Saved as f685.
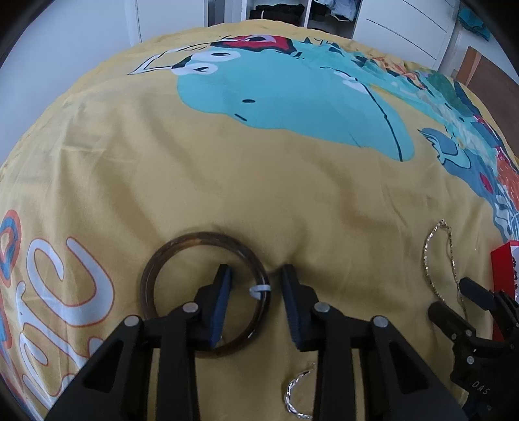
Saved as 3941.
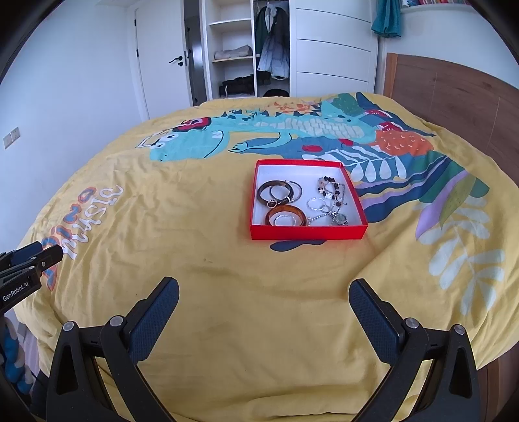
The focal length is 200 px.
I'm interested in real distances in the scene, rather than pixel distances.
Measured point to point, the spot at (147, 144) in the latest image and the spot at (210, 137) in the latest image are thirty-one centimetres apart.
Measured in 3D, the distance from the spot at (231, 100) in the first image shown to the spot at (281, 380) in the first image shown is twenty-three centimetres.
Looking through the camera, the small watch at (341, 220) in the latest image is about thirty-five centimetres away.
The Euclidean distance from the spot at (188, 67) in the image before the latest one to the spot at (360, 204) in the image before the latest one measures thirty centimetres.
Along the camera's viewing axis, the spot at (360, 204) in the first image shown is thirteen centimetres out.
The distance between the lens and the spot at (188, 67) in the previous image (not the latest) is twenty-three centimetres.
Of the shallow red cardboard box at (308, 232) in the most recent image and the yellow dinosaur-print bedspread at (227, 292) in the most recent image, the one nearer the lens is the yellow dinosaur-print bedspread.
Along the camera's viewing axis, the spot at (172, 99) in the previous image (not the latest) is eighteen centimetres out.
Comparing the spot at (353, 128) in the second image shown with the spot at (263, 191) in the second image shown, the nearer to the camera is the spot at (263, 191) in the second image shown.
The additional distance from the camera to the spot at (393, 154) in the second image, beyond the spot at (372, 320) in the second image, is forty-five centimetres.
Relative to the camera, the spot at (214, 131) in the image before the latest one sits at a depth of fifteen centimetres.
